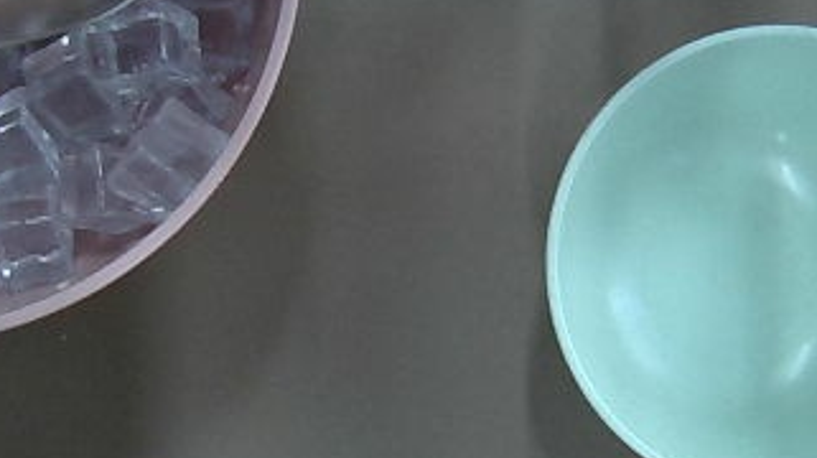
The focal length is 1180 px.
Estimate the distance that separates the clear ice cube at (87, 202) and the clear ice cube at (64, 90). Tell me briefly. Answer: approx 30 mm
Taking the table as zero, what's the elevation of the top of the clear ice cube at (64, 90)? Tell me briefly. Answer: It reaches 70 mm.
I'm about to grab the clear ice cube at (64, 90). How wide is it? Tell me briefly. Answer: Something like 20 mm.
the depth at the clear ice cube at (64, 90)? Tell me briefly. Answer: I'd estimate 311 mm.
